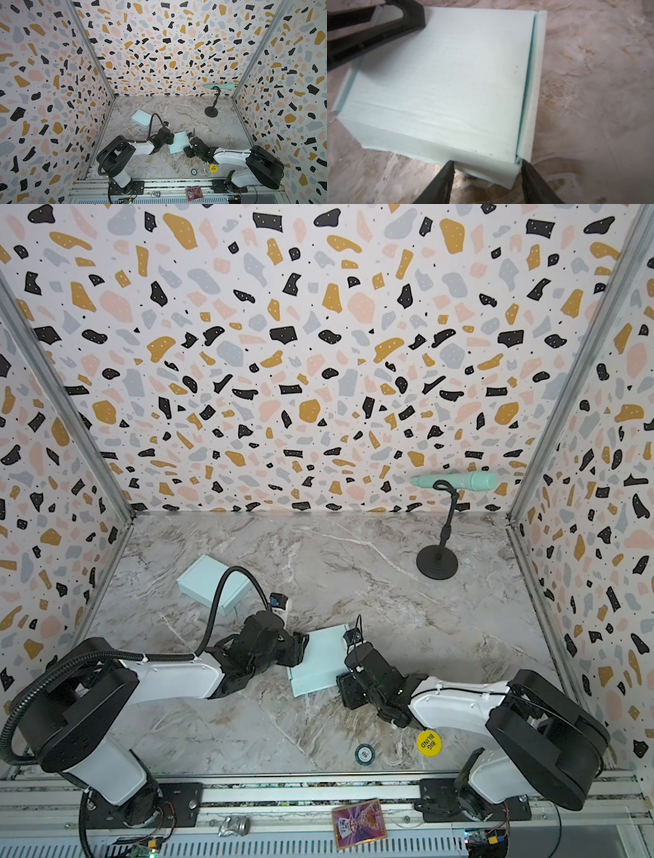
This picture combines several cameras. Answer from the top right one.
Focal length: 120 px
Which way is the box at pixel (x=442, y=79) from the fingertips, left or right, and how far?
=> 3.3 cm left.
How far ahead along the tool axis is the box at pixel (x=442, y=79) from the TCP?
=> 2.3 cm.
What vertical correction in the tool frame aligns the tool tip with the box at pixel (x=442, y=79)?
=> 6.2 cm up.
